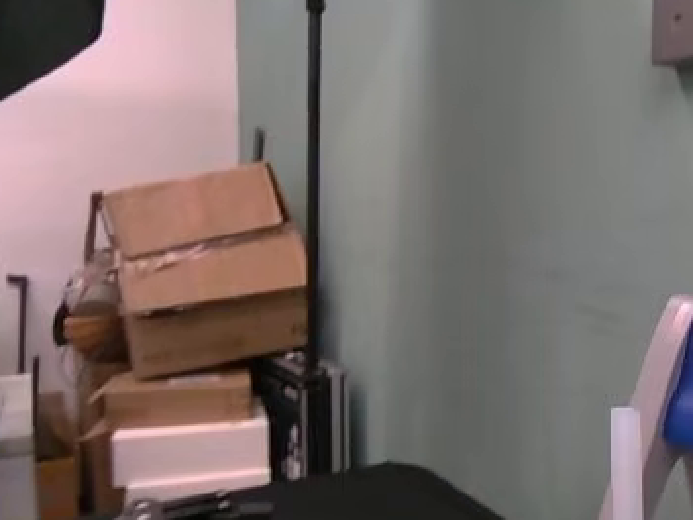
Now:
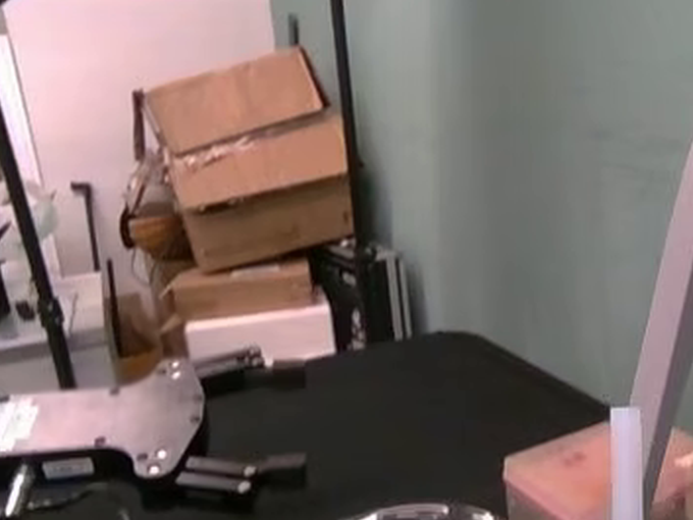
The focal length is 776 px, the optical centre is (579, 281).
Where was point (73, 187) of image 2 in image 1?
[9, 279]
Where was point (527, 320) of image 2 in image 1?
[471, 449]
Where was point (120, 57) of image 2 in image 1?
[80, 156]
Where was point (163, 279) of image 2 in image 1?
[94, 381]
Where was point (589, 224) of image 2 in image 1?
[540, 360]
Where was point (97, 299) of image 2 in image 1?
[25, 404]
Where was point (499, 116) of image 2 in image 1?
[459, 248]
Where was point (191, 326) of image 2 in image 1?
[118, 434]
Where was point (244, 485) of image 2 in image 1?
out of view
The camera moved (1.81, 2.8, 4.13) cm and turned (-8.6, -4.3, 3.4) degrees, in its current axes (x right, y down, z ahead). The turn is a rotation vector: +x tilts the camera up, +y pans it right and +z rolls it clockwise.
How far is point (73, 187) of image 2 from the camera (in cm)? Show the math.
Same point in image 1: (9, 279)
Lens distortion: too large to triangulate
Depth by eye ≈ 237.9 cm
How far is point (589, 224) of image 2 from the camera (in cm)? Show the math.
Same point in image 1: (540, 360)
Lens distortion: small
With the camera's turn undone = (540, 360) rotated by (8.6, 4.3, -3.4) degrees = (600, 244)
Disparity in y = 244 - 224 = 20 px
Pixels from centre = 244 - 281 = -37 px
Depth = (focal length · move down - pixels from centre · move ahead) / disparity = (776 · 2.8 - (-37) · 4.13) / 20 = (2172.8 - (-152.81)) / 20 = 2325.61 / 20 = 116.3 cm
